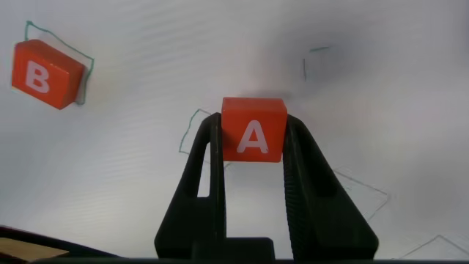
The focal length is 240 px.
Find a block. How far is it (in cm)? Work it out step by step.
Pixel: (47, 72)
Endpoints: (33, 96), (56, 50)
Size in pixels = √((56 − 33)² + (96 − 50)²) = 51 px
Actual size ≈ 3.1 cm
Depth = focal length × actual size / size in pixels = 240 × 3.1 / 51 = 14.6 cm
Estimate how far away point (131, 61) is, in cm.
14.3
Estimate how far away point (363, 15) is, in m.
0.122
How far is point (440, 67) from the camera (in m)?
0.132
